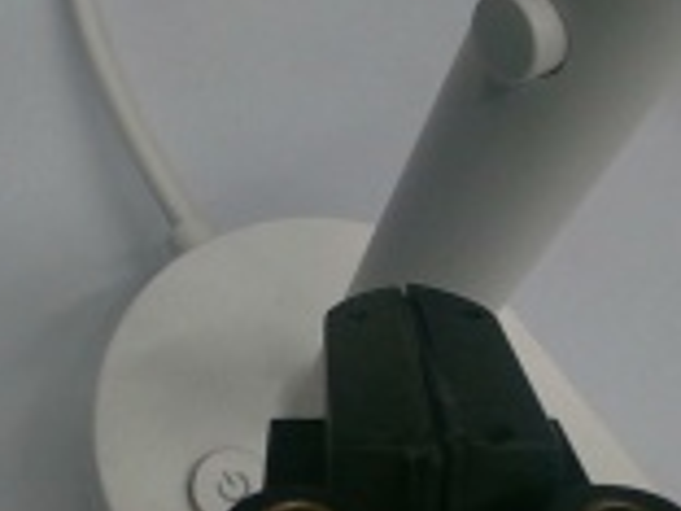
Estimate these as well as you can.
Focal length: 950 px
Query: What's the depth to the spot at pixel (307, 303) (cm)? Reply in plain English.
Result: The spot at pixel (307, 303) has a depth from the camera of 20.1 cm.
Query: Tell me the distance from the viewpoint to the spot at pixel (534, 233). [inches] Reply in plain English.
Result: The depth of the spot at pixel (534, 233) is 4.0 in.
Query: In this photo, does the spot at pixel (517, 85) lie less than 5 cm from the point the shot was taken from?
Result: No.
